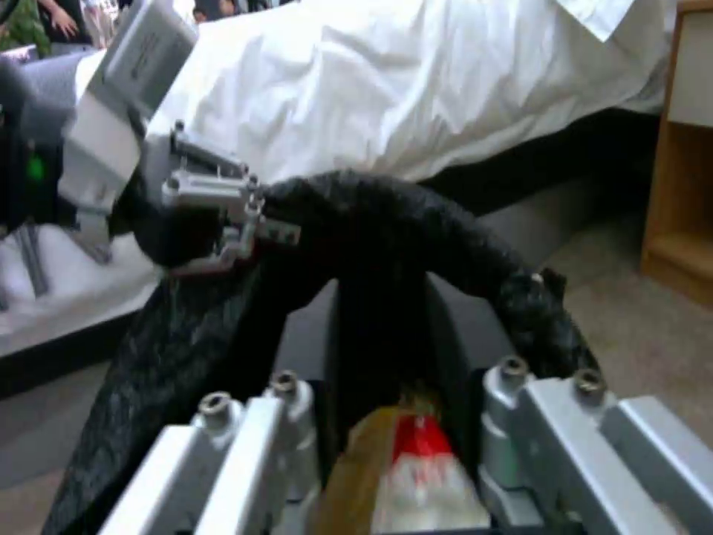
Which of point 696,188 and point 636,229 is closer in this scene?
point 696,188

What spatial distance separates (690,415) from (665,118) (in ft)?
1.410

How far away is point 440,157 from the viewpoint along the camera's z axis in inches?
25.06

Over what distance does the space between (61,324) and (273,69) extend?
43.3cm

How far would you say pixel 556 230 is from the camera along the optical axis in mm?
951

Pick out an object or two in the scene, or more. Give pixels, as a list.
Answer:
- packet [423, 476]

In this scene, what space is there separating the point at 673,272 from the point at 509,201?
0.373 metres

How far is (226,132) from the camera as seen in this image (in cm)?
53.0

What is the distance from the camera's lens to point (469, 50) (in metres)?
0.600

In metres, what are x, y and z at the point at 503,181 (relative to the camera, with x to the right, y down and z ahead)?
(0.309, -0.128, 0.763)

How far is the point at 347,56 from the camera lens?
0.561 meters

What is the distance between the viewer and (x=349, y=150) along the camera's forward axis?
0.573 metres

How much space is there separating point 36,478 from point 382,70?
862 millimetres

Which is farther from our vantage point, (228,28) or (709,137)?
(709,137)

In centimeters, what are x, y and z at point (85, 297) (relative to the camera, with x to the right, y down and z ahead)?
(-40.1, 3.8, 53.4)

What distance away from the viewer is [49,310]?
0.528 metres

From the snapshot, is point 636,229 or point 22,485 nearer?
point 22,485

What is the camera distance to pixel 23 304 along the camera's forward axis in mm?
515
